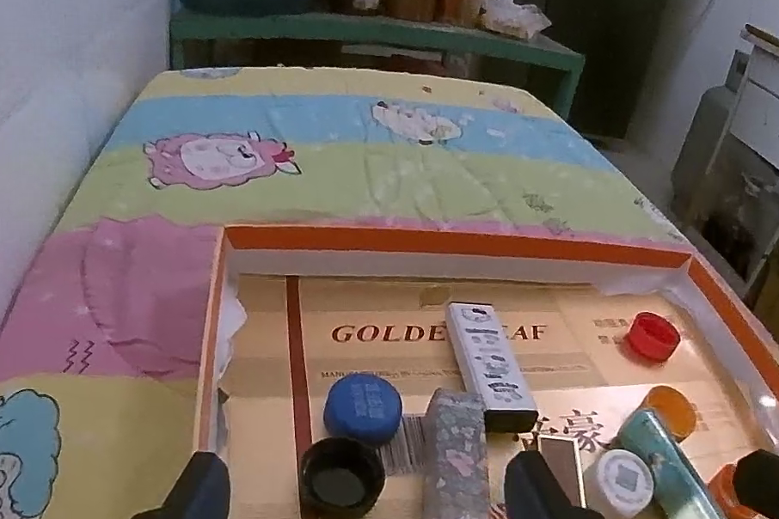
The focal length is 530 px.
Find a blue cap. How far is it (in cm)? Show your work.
Location: (364, 403)
Endpoints: (326, 398), (401, 417)
Size in the image = √((401 - 326)² + (417 - 398)²) = 77 px
Actual size ≈ 2.9 cm
Depth = focal length × actual size / size in the image = 530 × 2.9 / 77 = 20.0 cm
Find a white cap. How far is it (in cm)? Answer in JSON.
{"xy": [617, 480], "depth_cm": 18.9}
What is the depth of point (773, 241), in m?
1.058
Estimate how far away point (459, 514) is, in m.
0.164
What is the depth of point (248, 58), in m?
1.362
